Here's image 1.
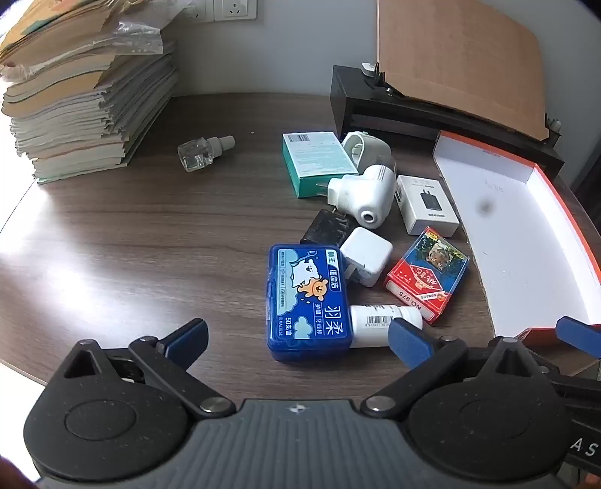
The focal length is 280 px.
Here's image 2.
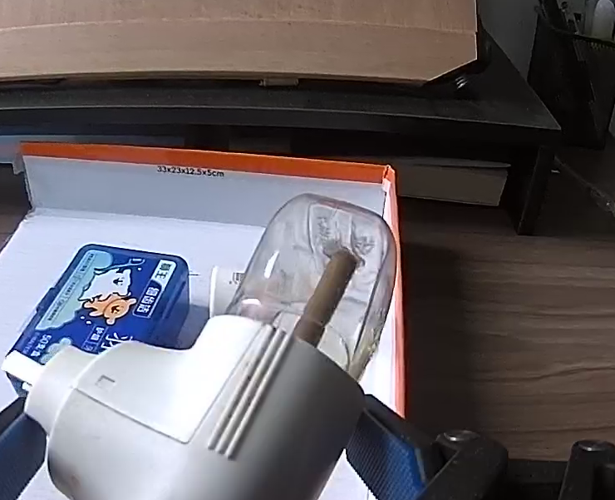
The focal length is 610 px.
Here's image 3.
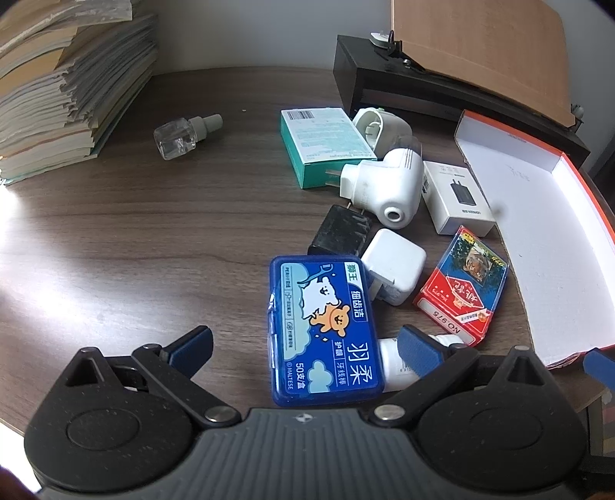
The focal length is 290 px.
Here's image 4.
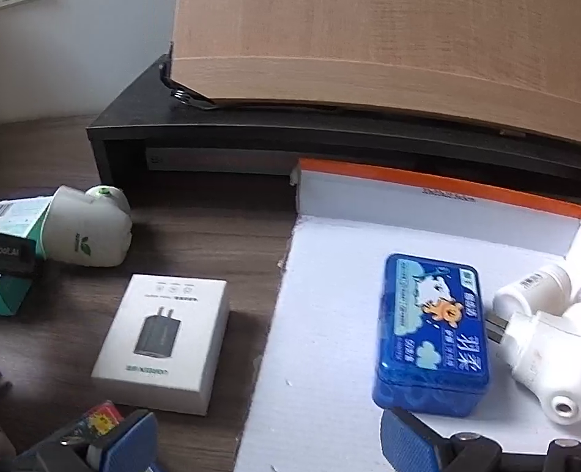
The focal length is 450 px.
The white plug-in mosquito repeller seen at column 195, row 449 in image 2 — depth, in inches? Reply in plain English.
I'd say 3.9 inches.
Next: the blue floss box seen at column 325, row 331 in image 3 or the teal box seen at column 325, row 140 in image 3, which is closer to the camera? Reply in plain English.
The blue floss box, I think.
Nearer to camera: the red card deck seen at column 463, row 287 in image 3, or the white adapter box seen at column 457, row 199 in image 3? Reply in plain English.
The red card deck is nearer.
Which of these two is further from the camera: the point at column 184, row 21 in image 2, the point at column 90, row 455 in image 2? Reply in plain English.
That's the point at column 184, row 21 in image 2.
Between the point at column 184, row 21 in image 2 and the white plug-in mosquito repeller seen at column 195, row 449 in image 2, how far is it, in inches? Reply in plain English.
Approximately 12.0 inches.
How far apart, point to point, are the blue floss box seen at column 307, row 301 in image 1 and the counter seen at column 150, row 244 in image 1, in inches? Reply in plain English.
~7.0 inches
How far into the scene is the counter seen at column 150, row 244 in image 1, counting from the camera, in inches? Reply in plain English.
About 10.3 inches from the camera.
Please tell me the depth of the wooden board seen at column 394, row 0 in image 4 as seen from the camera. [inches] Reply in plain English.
That's 12.7 inches.
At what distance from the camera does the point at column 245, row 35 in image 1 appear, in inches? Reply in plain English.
Depth: 16.5 inches.
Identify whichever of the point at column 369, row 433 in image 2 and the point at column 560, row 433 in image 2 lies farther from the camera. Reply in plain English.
The point at column 560, row 433 in image 2.
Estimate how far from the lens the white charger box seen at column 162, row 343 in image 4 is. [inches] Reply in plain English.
Estimated at 8.7 inches.
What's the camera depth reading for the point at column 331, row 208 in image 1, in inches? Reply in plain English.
It's 12.1 inches away.
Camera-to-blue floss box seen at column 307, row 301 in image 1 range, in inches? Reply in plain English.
7.8 inches or so.
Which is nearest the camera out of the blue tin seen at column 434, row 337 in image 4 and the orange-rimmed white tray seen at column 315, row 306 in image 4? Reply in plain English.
It's the blue tin.
